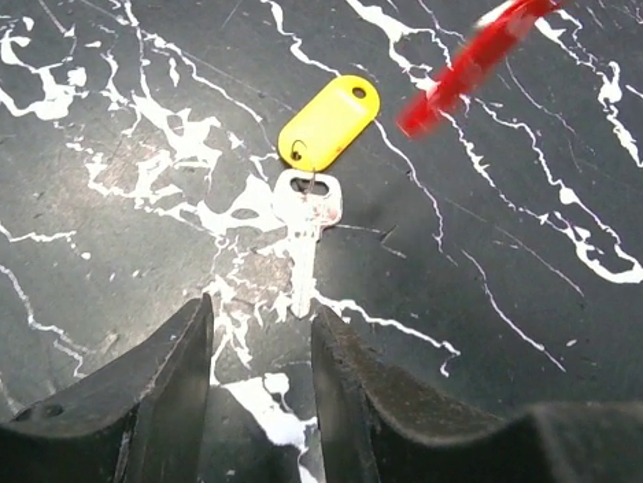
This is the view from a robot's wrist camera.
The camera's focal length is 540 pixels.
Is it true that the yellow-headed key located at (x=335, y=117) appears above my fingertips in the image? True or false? true
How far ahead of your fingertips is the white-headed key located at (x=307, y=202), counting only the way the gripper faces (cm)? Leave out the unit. 5.7
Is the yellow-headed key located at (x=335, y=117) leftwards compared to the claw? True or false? false
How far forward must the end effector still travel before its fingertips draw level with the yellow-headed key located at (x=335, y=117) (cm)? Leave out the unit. 8.6
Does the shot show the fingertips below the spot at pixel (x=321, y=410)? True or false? false
